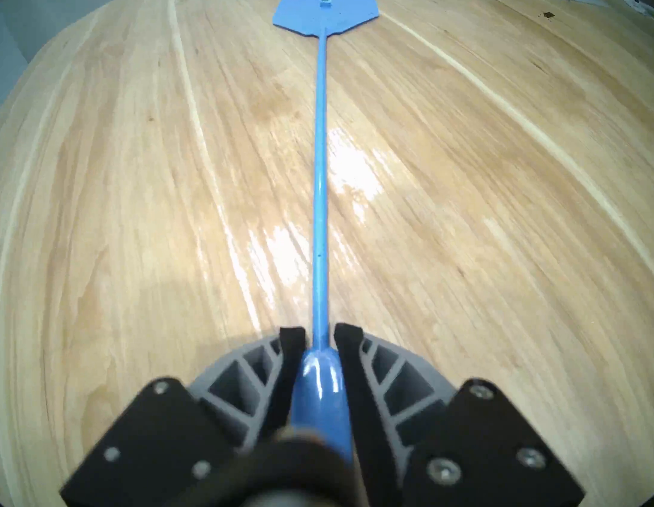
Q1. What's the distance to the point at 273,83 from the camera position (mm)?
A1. 209 mm.

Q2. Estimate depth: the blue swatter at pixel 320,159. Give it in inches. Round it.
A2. Its depth is about 6 in.

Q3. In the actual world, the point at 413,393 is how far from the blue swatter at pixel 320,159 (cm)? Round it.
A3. Roughly 13 cm in a straight line.

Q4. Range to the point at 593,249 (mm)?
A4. Depth: 127 mm.

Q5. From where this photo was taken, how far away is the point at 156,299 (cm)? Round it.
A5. Roughly 13 cm from the viewpoint.

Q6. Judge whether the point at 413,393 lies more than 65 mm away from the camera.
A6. Yep

